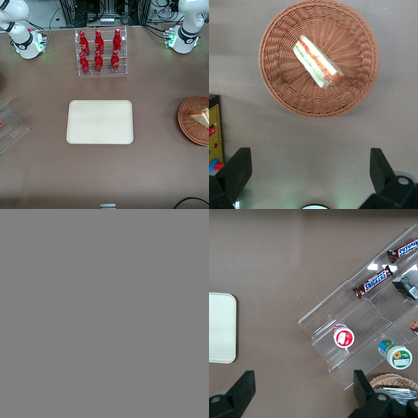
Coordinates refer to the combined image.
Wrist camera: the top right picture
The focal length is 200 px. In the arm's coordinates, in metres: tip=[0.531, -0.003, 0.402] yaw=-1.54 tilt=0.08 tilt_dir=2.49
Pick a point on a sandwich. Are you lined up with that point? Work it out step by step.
Sandwich: at (315, 61)
Where the gripper would land: (327, 81)
Error right in the image ≈ -0.027 m
Error up in the image ≈ 0.039 m
Image right, in the arm's axes = (cos(yaw), sin(yaw)) = (cos(-1.54), sin(-1.54)) = (0.031, -1.000)
Image up, in the arm's axes = (-sin(yaw), cos(yaw)) = (1.000, 0.031)
Move = error right · image right + error up · image up = -0.027 · (0.031, -1.000) + 0.039 · (1.000, 0.031) = (0.038, 0.028) m
Target = tip + move = (0.531, -0.003) + (0.038, 0.028) = (0.569, 0.025) m
Distance to move = √(0.038² + 0.028²) = 0.047 m
Lined up (within 0.02 m)? 0.047 ≥ 0.02, so no
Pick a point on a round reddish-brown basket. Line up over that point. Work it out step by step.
Round reddish-brown basket: at (279, 89)
Where the gripper would land: (327, 81)
Error right in the image ≈ -0.132 m
Error up in the image ≈ -0.039 m
Image right, in the arm's axes = (cos(yaw), sin(yaw)) = (cos(-1.54), sin(-1.54)) = (0.031, -1.000)
Image up, in the arm's axes = (-sin(yaw), cos(yaw)) = (1.000, 0.031)
Move = error right · image right + error up · image up = -0.132 · (0.031, -1.000) + (-0.039) · (1.000, 0.031) = (-0.043, 0.131) m
Target = tip + move = (0.531, -0.003) + (-0.043, 0.131) = (0.488, 0.128) m
Distance to move = √((-0.043)² + 0.131²) = 0.138 m
Lined up to begin with (within 0.02 m)? 0.138 ≥ 0.02, so no
